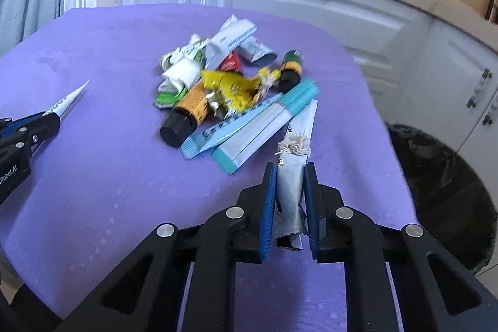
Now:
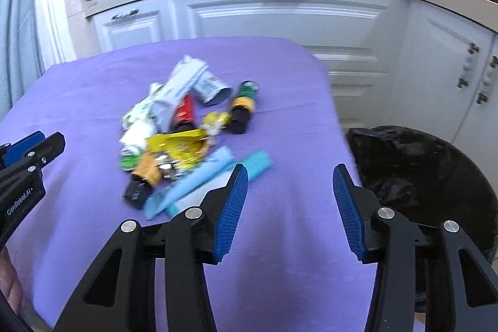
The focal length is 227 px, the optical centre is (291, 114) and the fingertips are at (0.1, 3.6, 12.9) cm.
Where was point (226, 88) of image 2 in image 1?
[271, 53]
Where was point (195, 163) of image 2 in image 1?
[247, 107]
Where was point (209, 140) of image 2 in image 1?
[262, 90]
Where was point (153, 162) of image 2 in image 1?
[202, 98]
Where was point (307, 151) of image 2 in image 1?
[351, 118]
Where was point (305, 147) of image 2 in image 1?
[349, 115]
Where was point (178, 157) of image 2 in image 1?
[231, 97]
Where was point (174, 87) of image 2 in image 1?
[228, 37]
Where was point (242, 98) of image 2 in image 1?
[293, 62]
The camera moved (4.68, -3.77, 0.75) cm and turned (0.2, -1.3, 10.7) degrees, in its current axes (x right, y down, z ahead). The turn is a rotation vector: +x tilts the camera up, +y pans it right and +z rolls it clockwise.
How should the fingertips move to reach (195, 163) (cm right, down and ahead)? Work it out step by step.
Match in image 1: (247, 107)
Lens distortion: too large to triangulate
Estimated depth ≈ 16.8 cm
Right of the camera ≈ -7.7 cm
Down from the camera ≈ 4.0 cm
From the fingertips = (right, down, depth) - fingertips = (-7.7, 4.0, 16.8) - (0.1, 3.6, 12.9) = (-7.8, 0.4, 3.9) cm
If I closed now, would that point be between the fingertips? no
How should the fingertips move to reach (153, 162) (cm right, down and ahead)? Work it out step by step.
Match in image 1: (202, 98)
Lens distortion: too large to triangulate
Estimated depth ≈ 15.6 cm
Right of the camera ≈ -11.1 cm
Down from the camera ≈ 3.9 cm
From the fingertips = (right, down, depth) - fingertips = (-11.1, 3.9, 15.6) - (0.1, 3.6, 12.9) = (-11.2, 0.3, 2.7) cm
If I closed now, would that point be between the fingertips? no
